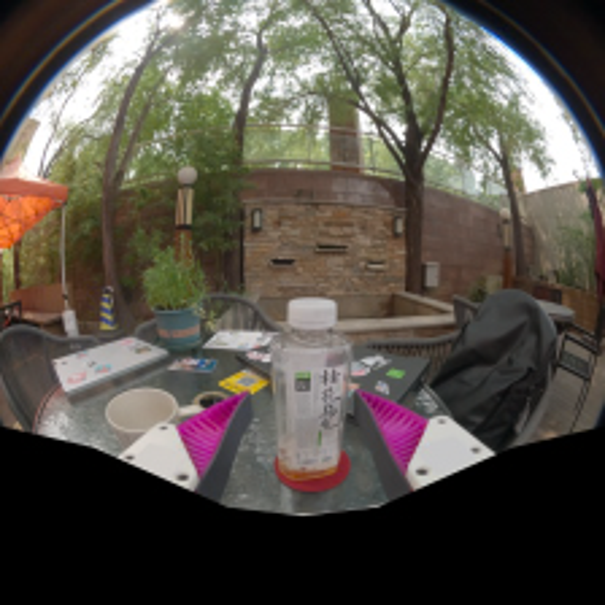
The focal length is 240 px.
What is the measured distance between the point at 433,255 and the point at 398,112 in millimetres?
2705

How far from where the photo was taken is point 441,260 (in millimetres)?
3471

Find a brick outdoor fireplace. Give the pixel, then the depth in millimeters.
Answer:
(338, 239), 3276 millimeters

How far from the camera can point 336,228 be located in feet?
10.672

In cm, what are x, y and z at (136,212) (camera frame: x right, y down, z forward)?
(-227.8, -121.2, 241.8)

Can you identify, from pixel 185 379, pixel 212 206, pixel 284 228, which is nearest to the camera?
pixel 185 379

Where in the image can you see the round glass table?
(255,463)

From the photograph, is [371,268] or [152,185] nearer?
[152,185]

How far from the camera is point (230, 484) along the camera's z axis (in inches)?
6.26

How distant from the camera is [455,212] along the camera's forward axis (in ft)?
11.063

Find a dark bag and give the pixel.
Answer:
(501, 365)

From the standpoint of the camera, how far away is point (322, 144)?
3133 mm

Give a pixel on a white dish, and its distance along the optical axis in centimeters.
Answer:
[239,341], 54.5 centimeters

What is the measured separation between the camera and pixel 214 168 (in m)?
2.540

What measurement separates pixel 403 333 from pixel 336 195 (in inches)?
86.89

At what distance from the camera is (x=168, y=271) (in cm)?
57.3

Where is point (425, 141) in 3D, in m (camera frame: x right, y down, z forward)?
(2.102, -2.760, 2.945)

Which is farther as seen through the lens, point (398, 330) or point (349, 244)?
point (349, 244)

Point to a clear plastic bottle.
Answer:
(311,392)

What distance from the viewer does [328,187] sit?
3.186 meters

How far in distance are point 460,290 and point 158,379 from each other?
451.2cm

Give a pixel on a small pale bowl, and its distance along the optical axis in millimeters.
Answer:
(141, 411), 214 millimeters

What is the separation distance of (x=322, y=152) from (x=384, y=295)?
2442 millimetres
